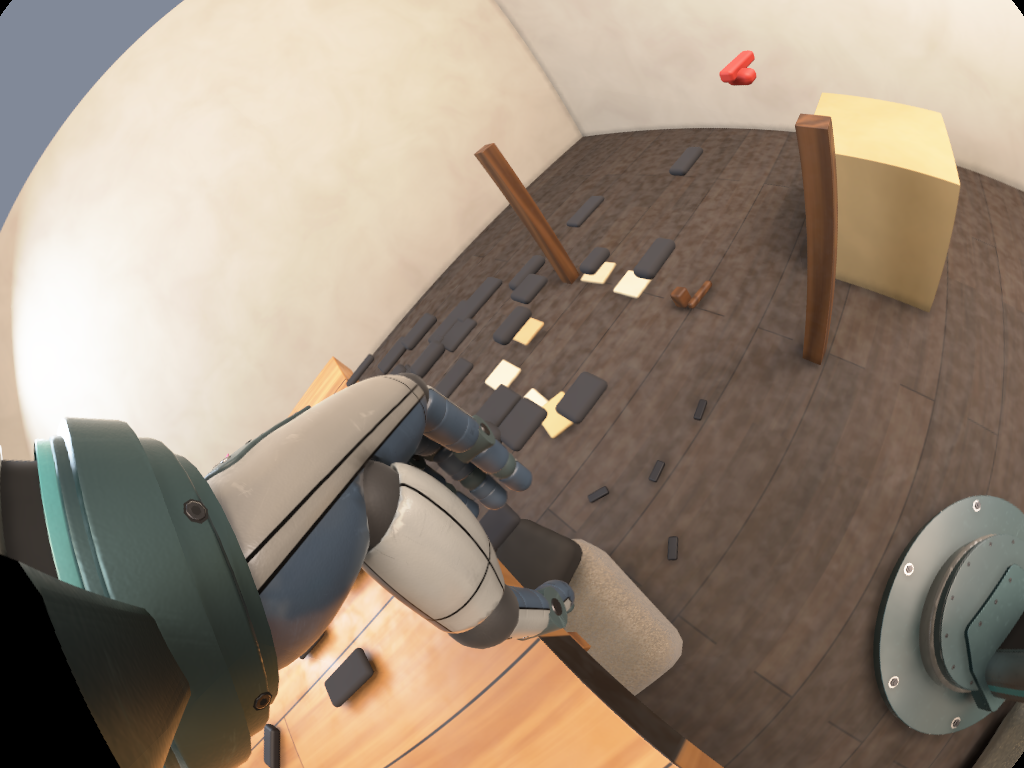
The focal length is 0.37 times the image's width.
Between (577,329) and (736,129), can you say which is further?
(736,129)

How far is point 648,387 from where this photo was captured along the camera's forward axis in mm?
1092

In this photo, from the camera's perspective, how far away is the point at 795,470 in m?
0.725

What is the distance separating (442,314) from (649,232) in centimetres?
113.3

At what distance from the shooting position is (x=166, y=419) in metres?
1.524

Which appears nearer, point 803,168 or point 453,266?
point 803,168

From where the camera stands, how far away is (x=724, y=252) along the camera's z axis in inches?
46.79

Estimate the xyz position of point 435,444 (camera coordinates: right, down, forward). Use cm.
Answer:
(-3.5, 2.7, 16.9)

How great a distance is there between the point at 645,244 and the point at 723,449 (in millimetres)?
942

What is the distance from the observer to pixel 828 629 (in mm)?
487

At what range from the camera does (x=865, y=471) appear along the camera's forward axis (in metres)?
0.607

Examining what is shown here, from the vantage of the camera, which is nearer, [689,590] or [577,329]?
[689,590]

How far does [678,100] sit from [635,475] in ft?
7.060

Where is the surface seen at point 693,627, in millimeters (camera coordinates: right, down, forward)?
(412, 552, 670)

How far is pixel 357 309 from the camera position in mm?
2060

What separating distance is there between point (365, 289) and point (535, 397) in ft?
4.373

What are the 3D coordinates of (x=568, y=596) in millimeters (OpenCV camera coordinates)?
(22, 83, 132)

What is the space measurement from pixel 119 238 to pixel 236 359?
98.6 cm

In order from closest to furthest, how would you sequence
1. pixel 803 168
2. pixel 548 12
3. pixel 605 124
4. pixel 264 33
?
pixel 803 168, pixel 264 33, pixel 548 12, pixel 605 124

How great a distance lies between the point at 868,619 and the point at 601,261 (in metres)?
0.921

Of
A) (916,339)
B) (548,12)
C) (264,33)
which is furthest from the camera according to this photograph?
(548,12)

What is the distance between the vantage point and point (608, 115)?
83.79 inches

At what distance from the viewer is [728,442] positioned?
867mm
